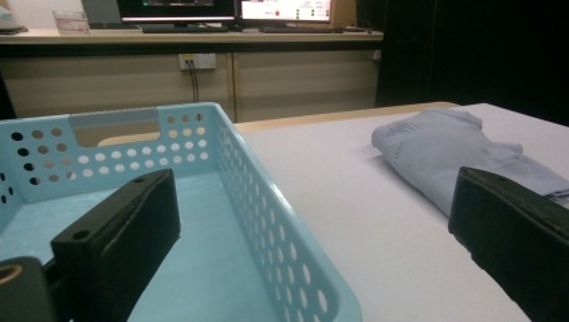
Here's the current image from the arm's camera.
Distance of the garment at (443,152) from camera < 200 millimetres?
no
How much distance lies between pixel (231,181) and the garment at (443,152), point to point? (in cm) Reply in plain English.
The straight-line distance between pixel (231,181) and the garment at (443,152) is 23.0 centimetres.
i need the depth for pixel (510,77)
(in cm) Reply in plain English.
Looking through the camera, pixel (510,77) is about 107.0 centimetres away.
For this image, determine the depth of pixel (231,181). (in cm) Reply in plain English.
The depth of pixel (231,181) is 27.9 centimetres.
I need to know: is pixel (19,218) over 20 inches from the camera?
no
